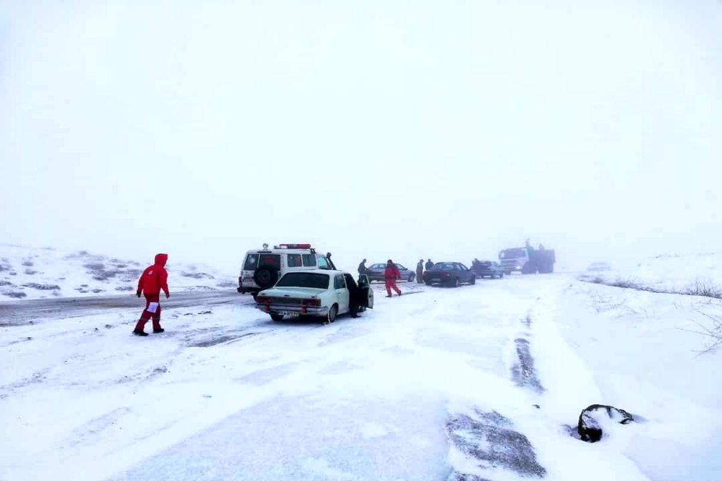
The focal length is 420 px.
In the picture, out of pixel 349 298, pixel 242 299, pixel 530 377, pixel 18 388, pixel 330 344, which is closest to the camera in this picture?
pixel 18 388

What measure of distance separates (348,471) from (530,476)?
154 centimetres

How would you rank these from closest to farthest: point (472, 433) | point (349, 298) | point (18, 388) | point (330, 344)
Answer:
point (472, 433)
point (18, 388)
point (330, 344)
point (349, 298)

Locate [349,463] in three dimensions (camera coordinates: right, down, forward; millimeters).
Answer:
(-101, 1922, 3621)

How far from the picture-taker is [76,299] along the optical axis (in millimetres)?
17078

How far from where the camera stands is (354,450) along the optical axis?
3.86 meters

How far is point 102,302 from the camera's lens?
51.1 feet

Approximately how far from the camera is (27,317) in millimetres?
11133

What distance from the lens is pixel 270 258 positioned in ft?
48.8

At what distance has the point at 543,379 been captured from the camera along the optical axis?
21.2 ft

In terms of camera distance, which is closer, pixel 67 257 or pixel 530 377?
pixel 530 377

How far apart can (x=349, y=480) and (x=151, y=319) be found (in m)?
9.17

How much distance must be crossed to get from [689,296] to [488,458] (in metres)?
11.9

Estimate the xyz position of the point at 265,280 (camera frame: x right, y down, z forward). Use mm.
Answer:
(-3286, 1370, 14383)

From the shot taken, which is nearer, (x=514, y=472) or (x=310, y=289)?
(x=514, y=472)

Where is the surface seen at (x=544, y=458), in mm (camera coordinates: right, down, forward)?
(1707, 2026, 3902)

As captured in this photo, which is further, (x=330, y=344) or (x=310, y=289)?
(x=310, y=289)

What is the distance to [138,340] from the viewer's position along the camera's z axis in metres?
8.56

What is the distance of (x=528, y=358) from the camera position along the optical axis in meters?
7.70

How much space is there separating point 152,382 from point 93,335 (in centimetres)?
401

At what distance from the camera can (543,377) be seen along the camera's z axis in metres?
6.52

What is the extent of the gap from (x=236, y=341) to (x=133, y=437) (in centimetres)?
469

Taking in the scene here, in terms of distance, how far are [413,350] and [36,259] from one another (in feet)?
91.5
